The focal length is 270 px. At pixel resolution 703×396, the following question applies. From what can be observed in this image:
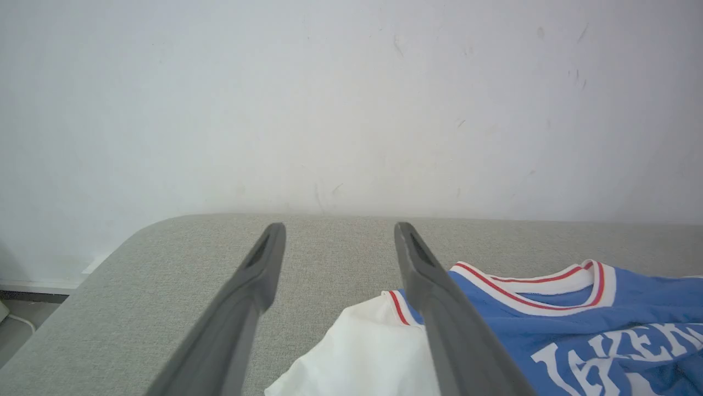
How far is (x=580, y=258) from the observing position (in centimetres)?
33.2

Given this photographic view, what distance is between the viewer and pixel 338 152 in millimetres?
471

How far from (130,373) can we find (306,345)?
0.138 metres

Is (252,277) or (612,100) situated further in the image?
(612,100)

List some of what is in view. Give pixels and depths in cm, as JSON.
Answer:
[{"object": "sleeve", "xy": [362, 352], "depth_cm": 20.8}]

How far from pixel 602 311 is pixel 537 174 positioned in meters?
0.305

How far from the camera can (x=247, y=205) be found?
531 mm

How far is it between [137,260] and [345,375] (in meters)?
0.297

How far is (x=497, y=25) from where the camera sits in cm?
36.7

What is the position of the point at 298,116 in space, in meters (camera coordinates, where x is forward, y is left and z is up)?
(0.440, 0.082, 0.125)

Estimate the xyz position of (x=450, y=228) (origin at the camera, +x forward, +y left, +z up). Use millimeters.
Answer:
(404, -152, -52)

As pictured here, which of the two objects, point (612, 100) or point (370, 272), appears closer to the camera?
point (370, 272)

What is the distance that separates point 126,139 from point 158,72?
14.7 cm

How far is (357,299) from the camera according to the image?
26.5cm

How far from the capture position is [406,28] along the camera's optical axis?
37.3 cm

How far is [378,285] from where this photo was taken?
28.2 cm

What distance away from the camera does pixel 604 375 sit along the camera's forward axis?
18.7 cm

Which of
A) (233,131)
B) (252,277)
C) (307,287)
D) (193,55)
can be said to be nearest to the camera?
(252,277)
